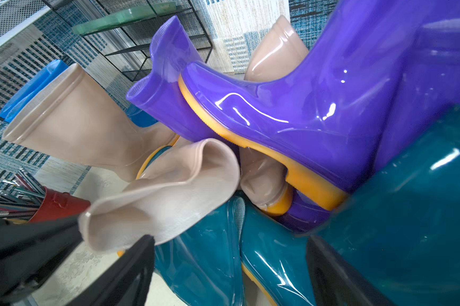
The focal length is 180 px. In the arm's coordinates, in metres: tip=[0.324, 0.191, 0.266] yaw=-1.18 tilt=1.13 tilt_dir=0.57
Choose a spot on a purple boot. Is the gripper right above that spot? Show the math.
Purple boot: at (310, 117)
Going straight down, the gripper lands at: (280, 270)
Offset right in the picture ≈ 0.065 m
Offset up in the picture ≈ 0.110 m
Picture right, in the arm's axes = (cos(yaw), sin(yaw)) = (cos(-1.18), sin(-1.18)) = (0.381, -0.925)
Picture up, in the arm's axes = (-sin(yaw), cos(yaw)) = (0.925, 0.381)
Move = offset right × picture right + offset up × picture up = 0.065 × (0.381, -0.925) + 0.110 × (0.925, 0.381) = (0.127, -0.018) m
Goal = tip + move = (0.324, 0.191) + (0.127, -0.018) = (0.451, 0.173) m
Length of the move = √(0.127² + (-0.018)²) = 0.128 m
Lined up (within 0.02 m)? 0.128 ≥ 0.02, so no
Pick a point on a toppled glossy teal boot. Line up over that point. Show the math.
Toppled glossy teal boot: at (407, 230)
Going straight down, the gripper lands at: (280, 270)
Offset right in the picture ≈ 0.110 m
Offset up in the picture ≈ 0.017 m
Picture right, in the arm's axes = (cos(yaw), sin(yaw)) = (cos(-1.18), sin(-1.18)) = (0.381, -0.925)
Picture up, in the arm's axes = (-sin(yaw), cos(yaw)) = (0.925, 0.381)
Move = offset right × picture right + offset up × picture up = 0.110 × (0.381, -0.925) + 0.017 × (0.925, 0.381) = (0.058, -0.095) m
Goal = tip + move = (0.324, 0.191) + (0.058, -0.095) = (0.382, 0.096) m
Length of the move = √(0.058² + (-0.095)²) = 0.111 m
Lined up already (within 0.02 m)? 0.111 ≥ 0.02, so no
